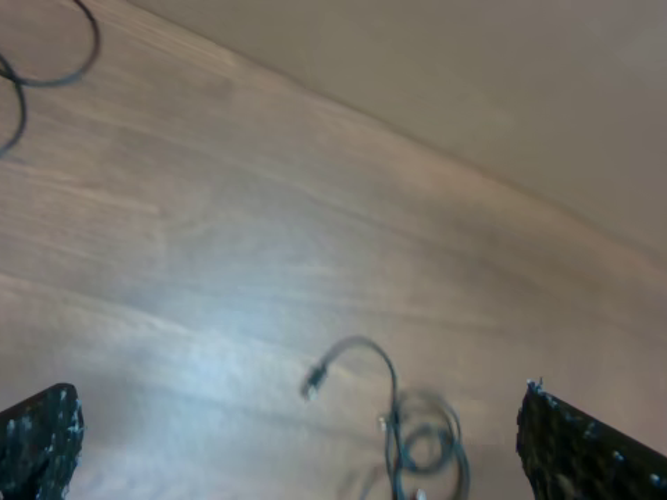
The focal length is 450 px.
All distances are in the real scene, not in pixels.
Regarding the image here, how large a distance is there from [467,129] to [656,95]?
0.749 feet

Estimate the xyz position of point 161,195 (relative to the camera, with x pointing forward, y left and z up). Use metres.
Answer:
(0.521, 0.203, 0.065)

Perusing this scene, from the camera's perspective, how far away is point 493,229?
0.752 m

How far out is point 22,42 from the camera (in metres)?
0.494

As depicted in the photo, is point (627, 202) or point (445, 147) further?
point (627, 202)

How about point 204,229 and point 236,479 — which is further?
point 204,229

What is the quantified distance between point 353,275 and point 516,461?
354 mm

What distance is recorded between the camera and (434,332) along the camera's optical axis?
0.644m

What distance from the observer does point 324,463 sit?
526 millimetres

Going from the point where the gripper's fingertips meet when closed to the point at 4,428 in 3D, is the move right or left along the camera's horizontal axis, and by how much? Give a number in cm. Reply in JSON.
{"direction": "left", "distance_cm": 4.6}

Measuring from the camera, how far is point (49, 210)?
46.2 centimetres

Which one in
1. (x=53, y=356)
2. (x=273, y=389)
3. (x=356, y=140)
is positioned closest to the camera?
(x=53, y=356)

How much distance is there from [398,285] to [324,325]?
13.0 cm

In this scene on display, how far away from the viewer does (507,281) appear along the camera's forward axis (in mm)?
735

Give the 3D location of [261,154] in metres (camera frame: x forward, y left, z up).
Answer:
(0.595, 0.096, 0.126)

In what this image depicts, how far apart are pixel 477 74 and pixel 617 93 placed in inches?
6.89

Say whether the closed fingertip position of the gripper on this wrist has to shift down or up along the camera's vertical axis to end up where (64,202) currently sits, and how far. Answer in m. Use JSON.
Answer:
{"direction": "up", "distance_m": 0.086}

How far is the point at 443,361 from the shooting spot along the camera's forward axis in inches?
25.13

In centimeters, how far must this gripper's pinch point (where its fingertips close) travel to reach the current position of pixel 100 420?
43.1

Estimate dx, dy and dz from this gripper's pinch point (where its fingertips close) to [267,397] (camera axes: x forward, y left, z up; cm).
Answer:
(42.1, 7.0, -13.7)

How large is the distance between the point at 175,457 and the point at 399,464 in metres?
0.275

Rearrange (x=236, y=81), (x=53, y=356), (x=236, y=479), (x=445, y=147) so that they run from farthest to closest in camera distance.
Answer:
(x=445, y=147) → (x=236, y=81) → (x=236, y=479) → (x=53, y=356)

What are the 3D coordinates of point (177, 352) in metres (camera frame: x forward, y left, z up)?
(0.485, 0.172, -0.112)

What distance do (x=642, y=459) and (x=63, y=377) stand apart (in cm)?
48.9

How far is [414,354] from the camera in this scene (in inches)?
24.43

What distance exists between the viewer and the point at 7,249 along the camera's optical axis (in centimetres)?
43.6
